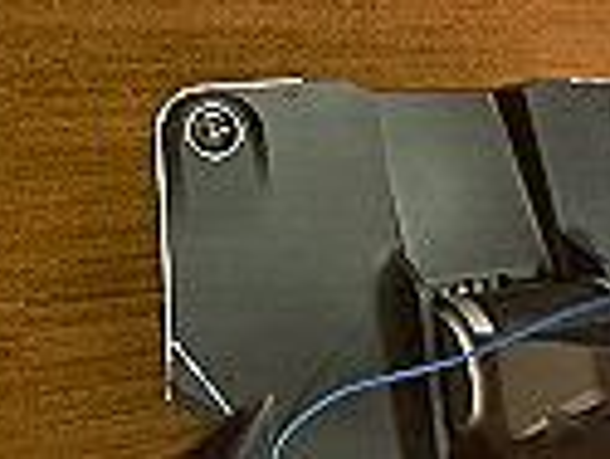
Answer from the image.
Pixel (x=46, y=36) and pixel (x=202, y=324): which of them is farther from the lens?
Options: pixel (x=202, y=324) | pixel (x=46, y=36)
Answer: pixel (x=46, y=36)
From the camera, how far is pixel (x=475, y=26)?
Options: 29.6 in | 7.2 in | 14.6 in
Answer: 29.6 in
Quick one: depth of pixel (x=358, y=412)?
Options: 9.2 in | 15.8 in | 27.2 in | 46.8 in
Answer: 15.8 in
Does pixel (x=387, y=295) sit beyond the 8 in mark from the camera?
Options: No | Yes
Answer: Yes
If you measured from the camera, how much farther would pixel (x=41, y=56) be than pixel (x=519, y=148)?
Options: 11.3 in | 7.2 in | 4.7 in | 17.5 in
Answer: 7.2 in
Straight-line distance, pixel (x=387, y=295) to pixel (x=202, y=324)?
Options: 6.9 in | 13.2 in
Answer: 6.9 in
